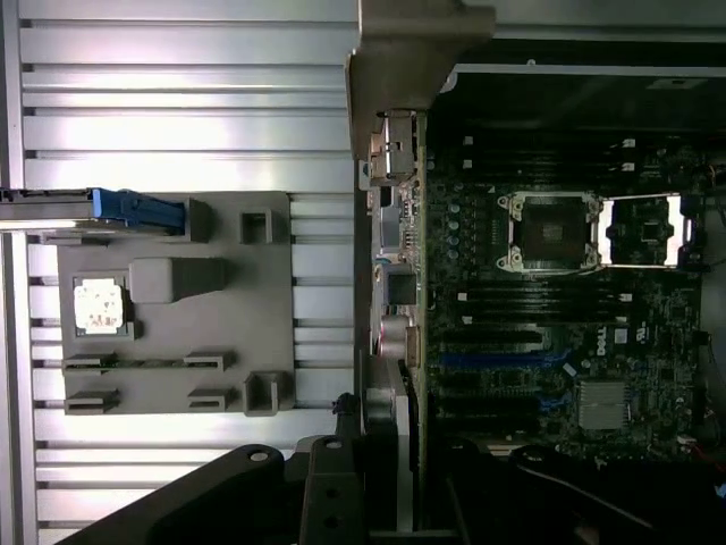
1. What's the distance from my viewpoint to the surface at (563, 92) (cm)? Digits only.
30.2
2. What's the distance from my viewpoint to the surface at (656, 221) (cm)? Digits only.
40.8
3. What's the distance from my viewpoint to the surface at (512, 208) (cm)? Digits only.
40.2
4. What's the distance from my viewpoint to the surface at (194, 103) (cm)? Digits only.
41.7
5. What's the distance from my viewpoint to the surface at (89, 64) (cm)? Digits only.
41.4
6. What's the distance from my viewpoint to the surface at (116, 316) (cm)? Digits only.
40.6
